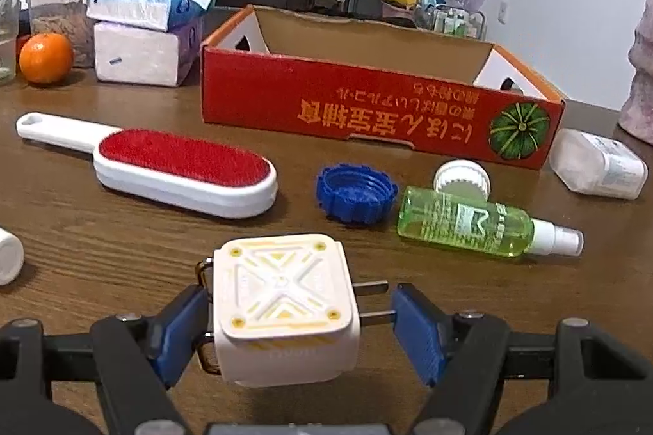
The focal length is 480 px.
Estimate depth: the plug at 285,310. 12.8 cm.
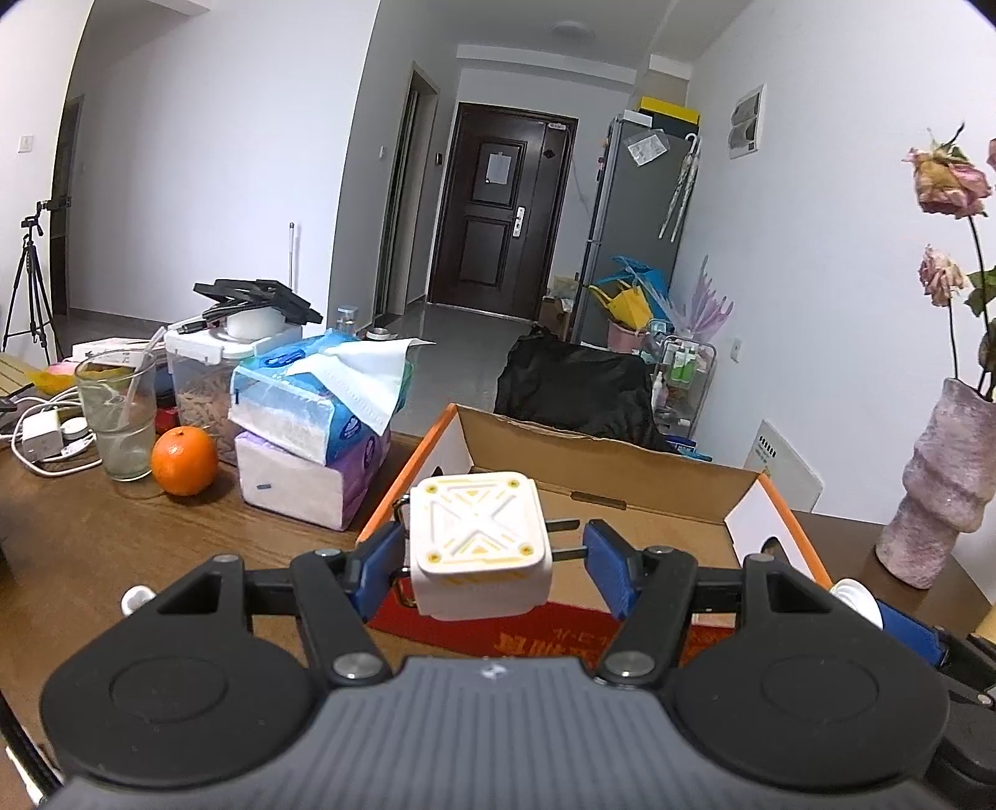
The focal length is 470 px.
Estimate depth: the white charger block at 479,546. 12.8 cm.
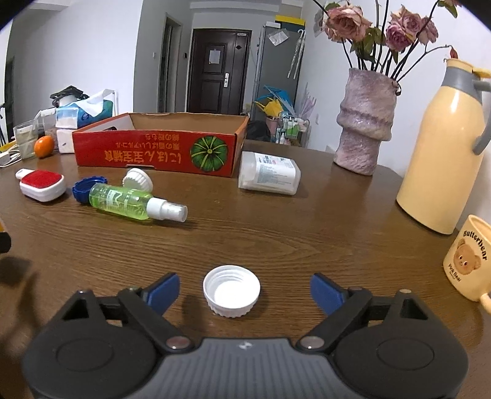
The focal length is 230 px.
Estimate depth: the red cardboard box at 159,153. 33.7 cm.
